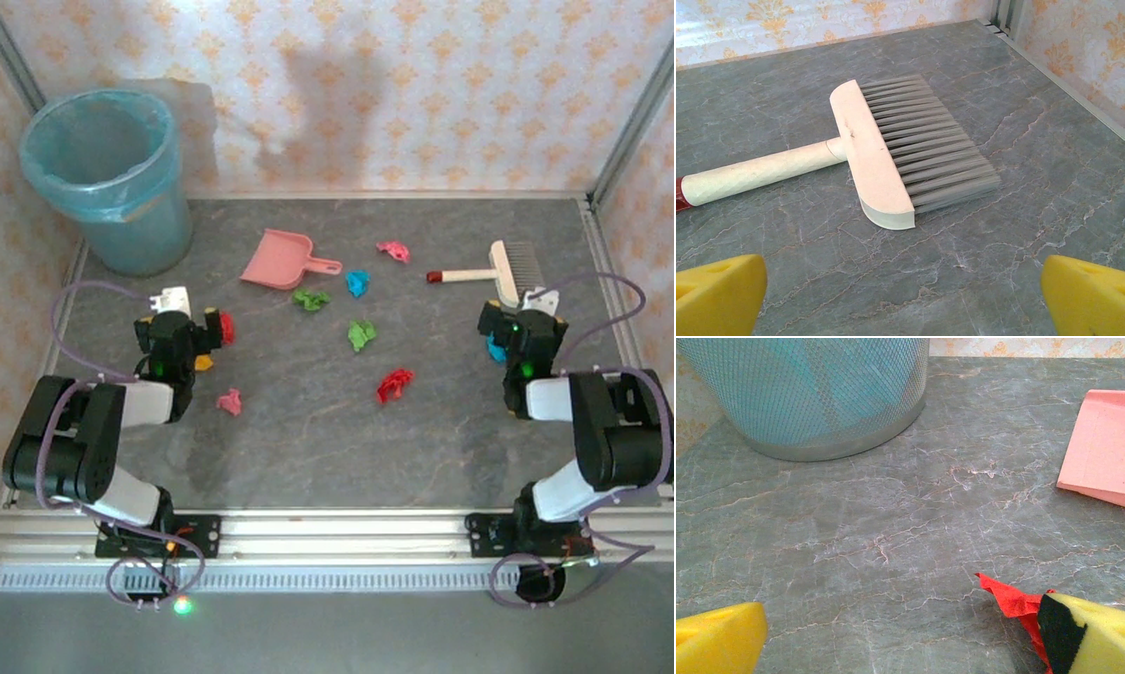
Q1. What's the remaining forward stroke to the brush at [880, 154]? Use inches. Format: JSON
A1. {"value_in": 4.4}

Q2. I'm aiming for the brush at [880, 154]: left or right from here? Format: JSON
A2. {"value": "left"}

